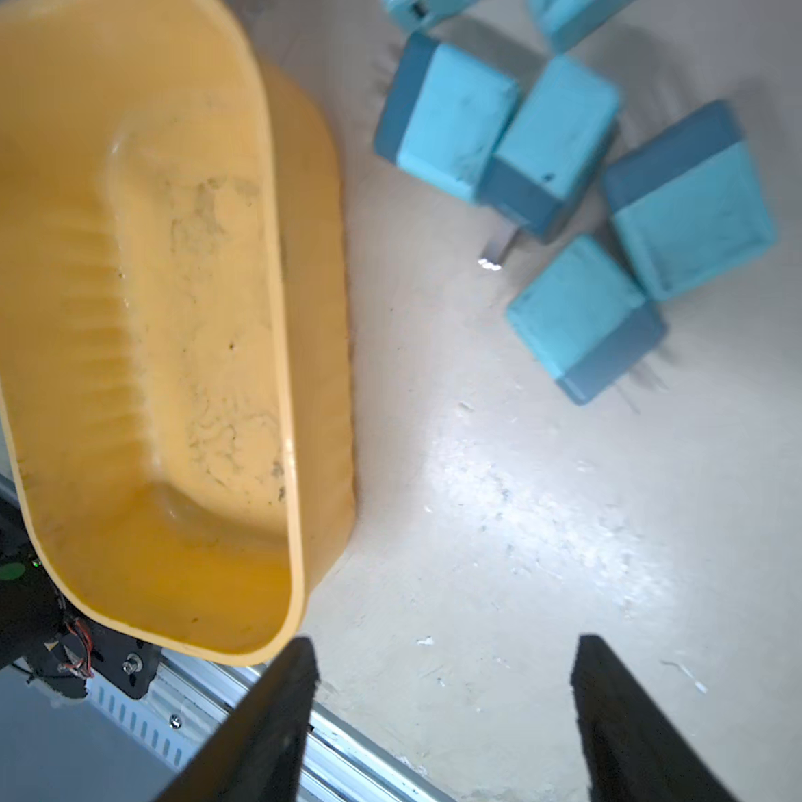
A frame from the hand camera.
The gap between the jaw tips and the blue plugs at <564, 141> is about one hundred thirty-eight millimetres.
